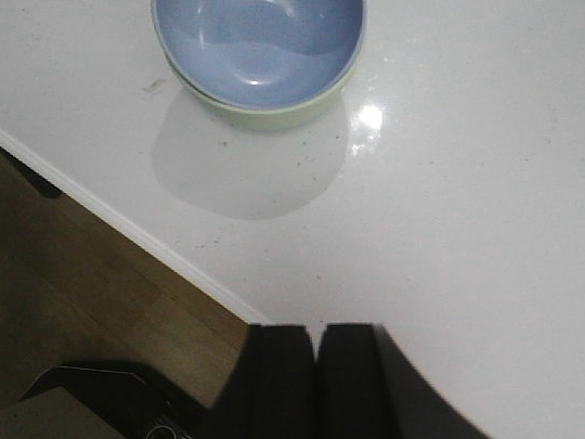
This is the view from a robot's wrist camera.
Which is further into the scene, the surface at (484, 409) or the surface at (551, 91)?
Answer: surface at (551, 91)
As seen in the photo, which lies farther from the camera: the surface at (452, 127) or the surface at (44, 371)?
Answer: surface at (44, 371)
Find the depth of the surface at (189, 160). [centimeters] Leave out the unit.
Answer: 38
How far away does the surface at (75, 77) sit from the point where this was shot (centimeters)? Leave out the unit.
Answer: 41
